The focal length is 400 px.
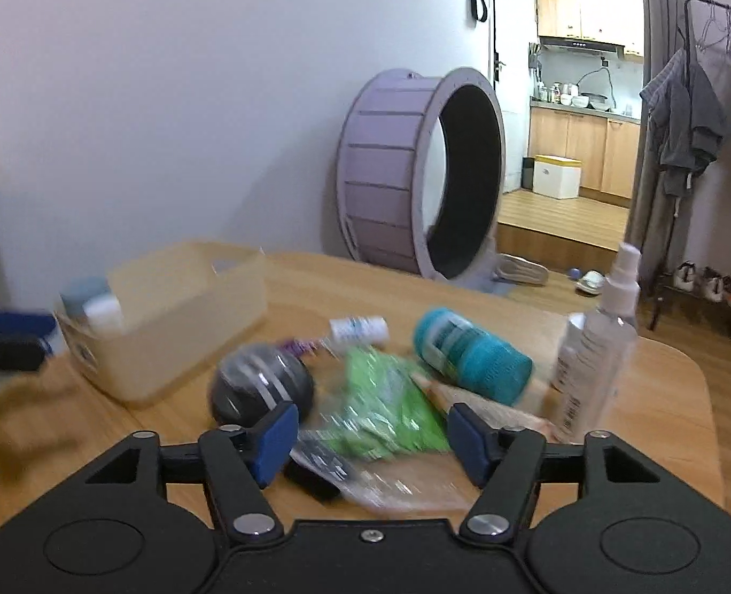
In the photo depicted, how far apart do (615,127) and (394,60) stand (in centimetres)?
231.9

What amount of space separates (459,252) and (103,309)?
1.536 meters

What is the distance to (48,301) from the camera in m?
0.697

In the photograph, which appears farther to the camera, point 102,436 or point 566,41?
point 566,41

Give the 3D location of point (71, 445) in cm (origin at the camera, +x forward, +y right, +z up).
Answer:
(22.8, -22.6, -11.0)

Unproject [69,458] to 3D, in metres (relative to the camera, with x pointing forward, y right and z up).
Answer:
(0.215, -0.218, -0.115)

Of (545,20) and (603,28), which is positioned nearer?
(603,28)

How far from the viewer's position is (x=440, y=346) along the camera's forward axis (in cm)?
29.4

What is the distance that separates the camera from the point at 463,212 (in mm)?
1755

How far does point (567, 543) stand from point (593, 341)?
197 millimetres

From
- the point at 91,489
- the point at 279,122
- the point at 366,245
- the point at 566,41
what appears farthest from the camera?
the point at 566,41

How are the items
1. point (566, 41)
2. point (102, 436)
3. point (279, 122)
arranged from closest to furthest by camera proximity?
point (102, 436), point (279, 122), point (566, 41)

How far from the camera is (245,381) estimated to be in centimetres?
22.7

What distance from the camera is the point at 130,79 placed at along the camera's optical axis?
70.5 centimetres

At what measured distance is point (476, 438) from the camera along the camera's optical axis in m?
0.101

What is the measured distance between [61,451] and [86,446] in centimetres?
2.4

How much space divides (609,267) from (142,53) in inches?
82.90

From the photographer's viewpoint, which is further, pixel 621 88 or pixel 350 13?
pixel 621 88

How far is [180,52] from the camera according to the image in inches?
30.59

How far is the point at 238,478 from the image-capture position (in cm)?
7.4

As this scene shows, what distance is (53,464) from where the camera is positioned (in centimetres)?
20.7

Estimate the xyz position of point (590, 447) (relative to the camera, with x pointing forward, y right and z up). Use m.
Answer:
(0.079, 0.054, -0.035)

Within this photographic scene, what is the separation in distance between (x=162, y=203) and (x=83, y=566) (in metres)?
1.012
